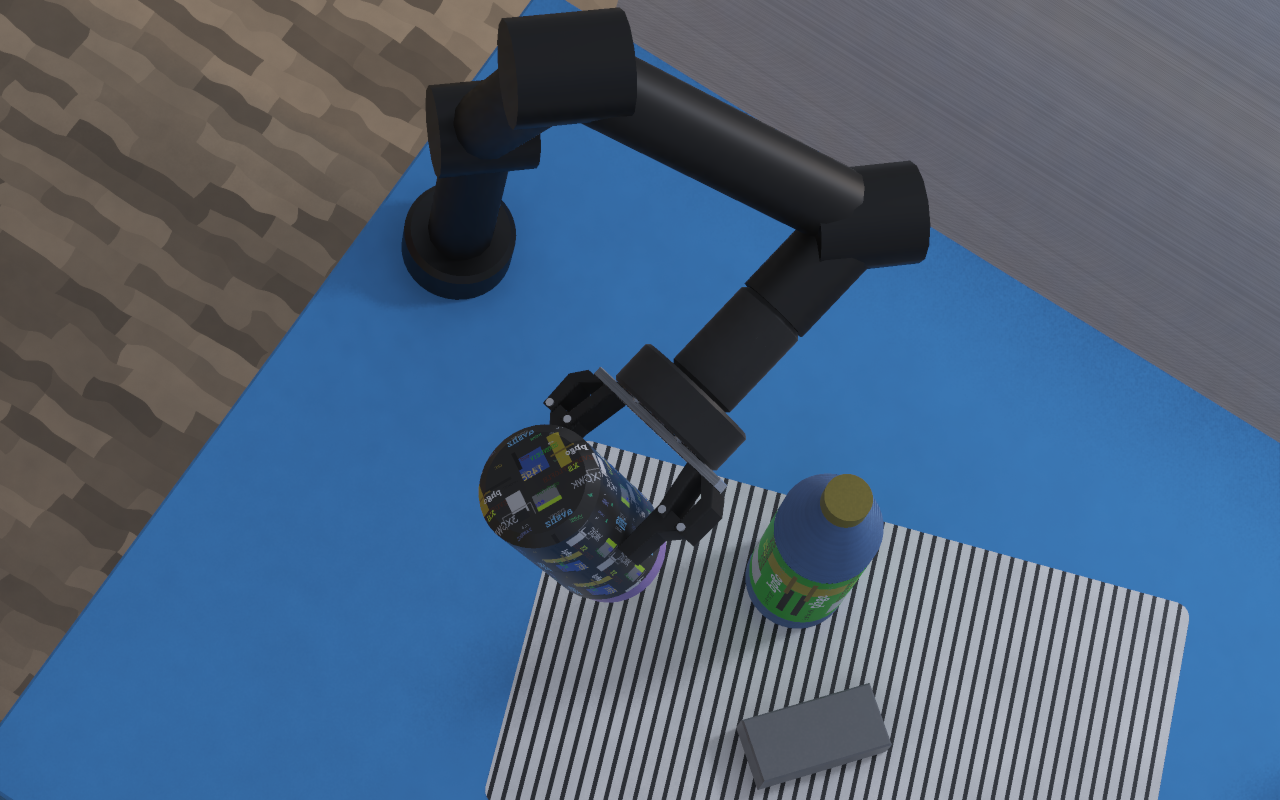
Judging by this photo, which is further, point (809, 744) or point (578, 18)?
point (809, 744)

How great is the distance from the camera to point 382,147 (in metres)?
3.039

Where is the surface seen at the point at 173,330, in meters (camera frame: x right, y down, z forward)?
(-0.461, -0.069, 2.937)

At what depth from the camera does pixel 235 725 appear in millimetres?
1858

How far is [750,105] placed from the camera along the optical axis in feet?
8.212

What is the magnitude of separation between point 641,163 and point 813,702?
396 mm

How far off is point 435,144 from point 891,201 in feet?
1.086

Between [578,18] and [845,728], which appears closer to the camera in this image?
[578,18]

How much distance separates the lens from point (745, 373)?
1611mm

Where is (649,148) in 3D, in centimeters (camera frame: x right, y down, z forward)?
(0.5, -13.0, 153.8)

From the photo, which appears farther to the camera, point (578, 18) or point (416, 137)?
point (416, 137)

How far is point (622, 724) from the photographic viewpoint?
1.893 metres

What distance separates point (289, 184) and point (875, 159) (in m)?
0.776

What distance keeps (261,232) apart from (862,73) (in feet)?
2.764

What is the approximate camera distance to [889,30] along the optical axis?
2288 millimetres

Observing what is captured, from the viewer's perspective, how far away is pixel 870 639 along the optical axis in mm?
1936

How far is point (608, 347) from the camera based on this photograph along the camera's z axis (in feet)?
6.504
